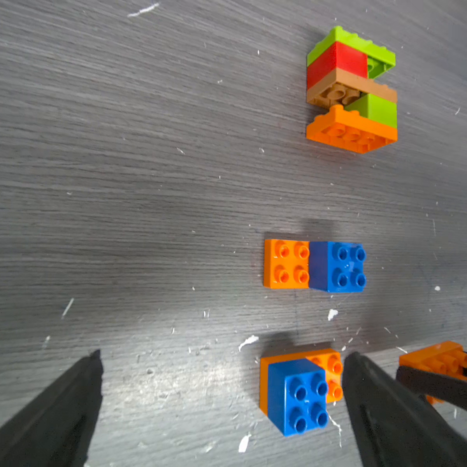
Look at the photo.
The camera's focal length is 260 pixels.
How much more must the gripper move forward for its fingers to be level with the blue square lego brick @ (298, 386) in meters? A rough figure will do.
0.03 metres
Please estimate how far the orange brick @ (327, 357) lies ahead of the gripper tips along its pointing axis. (Unit: meters) A rough figure will do.
0.07 metres
side-to-side offset of the blue square lego brick @ (298, 386) from fingertips
(Unit: meters) A rough figure will do.
0.05 metres to the right
Suppose you drive the end effector forward by 0.2 metres. Would you still come up short of the block @ (285, 253)?
No
In this picture, the block @ (285, 253) is left of the gripper or right?
Right
In which lateral direction, left or right, does the orange brick @ (327, 357) sit relative to the gripper?
Right
